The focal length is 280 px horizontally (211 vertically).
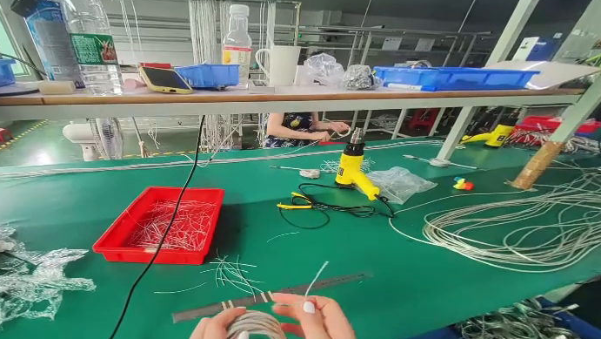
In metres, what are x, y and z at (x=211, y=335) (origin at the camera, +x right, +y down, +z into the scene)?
(-0.078, 0.197, 0.220)

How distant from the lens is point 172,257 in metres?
0.56

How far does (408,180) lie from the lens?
1.20 meters

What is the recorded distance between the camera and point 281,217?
32.48 inches

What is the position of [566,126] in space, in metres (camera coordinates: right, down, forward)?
(0.847, -0.171, 1.131)

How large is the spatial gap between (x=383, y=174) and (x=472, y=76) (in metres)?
0.51

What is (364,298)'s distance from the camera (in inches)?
21.58

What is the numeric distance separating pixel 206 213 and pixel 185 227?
0.10m

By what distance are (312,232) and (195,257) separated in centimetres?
32.4

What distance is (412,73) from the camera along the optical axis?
0.85m

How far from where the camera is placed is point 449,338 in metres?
1.05

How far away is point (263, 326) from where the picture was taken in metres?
0.25

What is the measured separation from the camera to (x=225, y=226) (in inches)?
29.64

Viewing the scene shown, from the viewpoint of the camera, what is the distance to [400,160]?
152.2 centimetres

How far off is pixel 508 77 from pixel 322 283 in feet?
2.83

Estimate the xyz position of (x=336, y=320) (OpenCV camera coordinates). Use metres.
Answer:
(0.035, 0.192, 0.262)

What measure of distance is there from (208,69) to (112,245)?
0.55 meters
